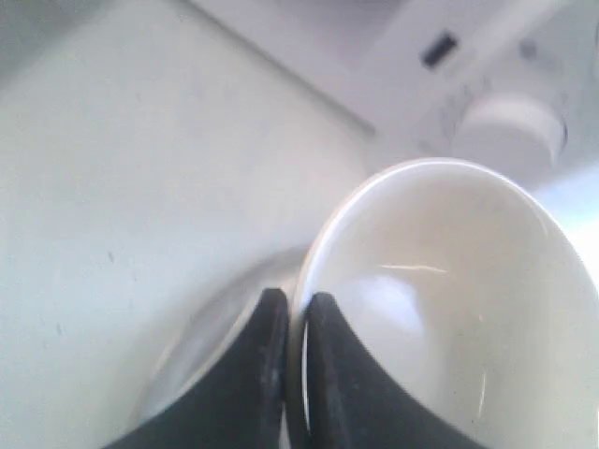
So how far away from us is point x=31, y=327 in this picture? 8.6 inches
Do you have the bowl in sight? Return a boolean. true
